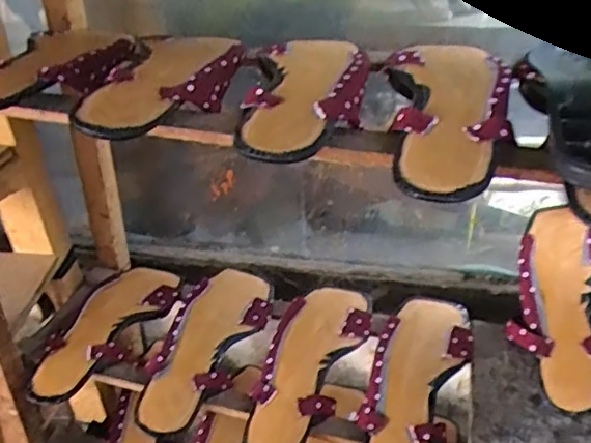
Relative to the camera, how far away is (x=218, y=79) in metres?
0.50

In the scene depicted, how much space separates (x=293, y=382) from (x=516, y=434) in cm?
21.6

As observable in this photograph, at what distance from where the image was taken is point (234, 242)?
0.85 m

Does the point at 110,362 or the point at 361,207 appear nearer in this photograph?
the point at 110,362

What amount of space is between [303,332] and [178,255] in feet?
0.89

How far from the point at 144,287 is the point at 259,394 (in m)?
0.24

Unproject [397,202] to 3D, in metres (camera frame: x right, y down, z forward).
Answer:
(0.128, -0.024, 0.754)

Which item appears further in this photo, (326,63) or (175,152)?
(175,152)

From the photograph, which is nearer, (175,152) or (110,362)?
(110,362)

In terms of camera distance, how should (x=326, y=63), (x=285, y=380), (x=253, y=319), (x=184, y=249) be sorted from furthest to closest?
(x=184, y=249), (x=253, y=319), (x=285, y=380), (x=326, y=63)

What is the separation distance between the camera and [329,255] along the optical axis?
81.0cm

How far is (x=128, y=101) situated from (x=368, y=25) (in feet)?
3.57

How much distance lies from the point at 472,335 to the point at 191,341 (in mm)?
305

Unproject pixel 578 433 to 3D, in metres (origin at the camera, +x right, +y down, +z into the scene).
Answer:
(0.262, 0.197, 0.559)

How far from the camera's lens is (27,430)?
2.170 feet

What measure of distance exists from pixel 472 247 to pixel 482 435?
0.864 feet

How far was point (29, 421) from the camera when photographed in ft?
2.15

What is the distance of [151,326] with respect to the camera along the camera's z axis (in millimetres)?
919

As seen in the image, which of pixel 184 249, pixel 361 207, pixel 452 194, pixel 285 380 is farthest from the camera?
pixel 184 249

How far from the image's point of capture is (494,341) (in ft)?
2.14

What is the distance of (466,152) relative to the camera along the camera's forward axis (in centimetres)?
38.6

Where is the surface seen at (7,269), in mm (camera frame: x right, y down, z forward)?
(-354, 59, 741)

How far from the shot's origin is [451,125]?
1.352 ft
